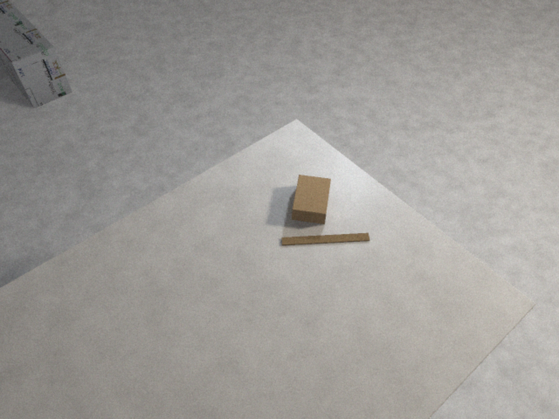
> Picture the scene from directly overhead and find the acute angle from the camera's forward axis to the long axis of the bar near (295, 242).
85 deg
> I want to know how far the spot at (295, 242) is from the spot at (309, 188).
5.2 inches
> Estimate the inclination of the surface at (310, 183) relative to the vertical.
90 deg
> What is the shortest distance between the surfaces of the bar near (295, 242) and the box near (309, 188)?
1.2 inches
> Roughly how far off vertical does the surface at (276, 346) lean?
90 deg
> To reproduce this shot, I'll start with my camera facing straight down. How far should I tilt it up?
38 deg
